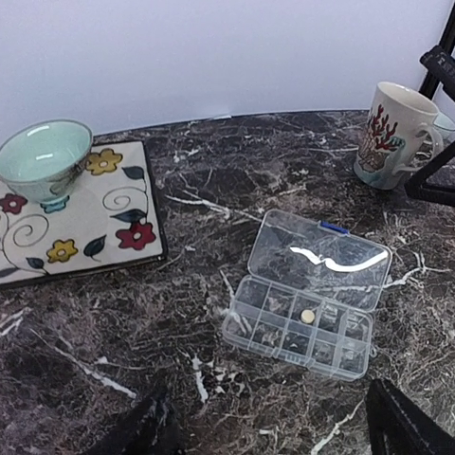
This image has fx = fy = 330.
<question>Tell me whether the coral-patterned mug is left or right of the end effector.</question>
<answer>right</answer>
<question>What distance along the pointing axis separates the jaws from the flowered square plate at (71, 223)? In millimetres, please. No need to be exact.</question>
<answer>217</answer>
<question>How much approach distance remains between the fingertips and the pale green bowl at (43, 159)? In millimetres, please. No need to be exact.</question>
<answer>257</answer>
